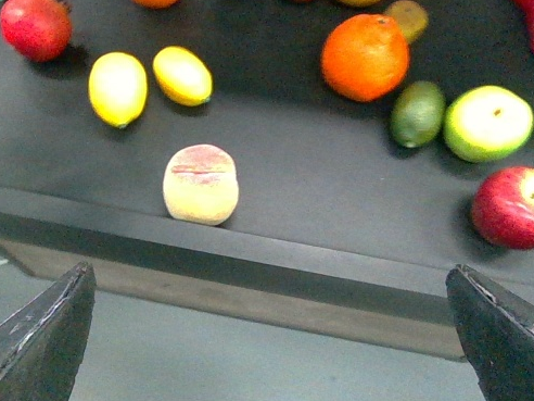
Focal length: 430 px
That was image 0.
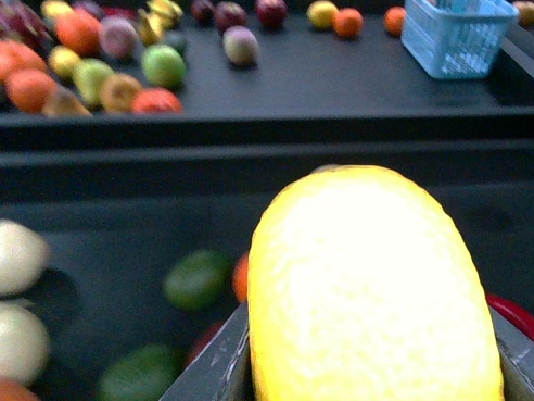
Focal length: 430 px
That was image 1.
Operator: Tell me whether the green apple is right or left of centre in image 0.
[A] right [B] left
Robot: A
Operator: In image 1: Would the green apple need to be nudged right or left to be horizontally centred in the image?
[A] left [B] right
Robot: B
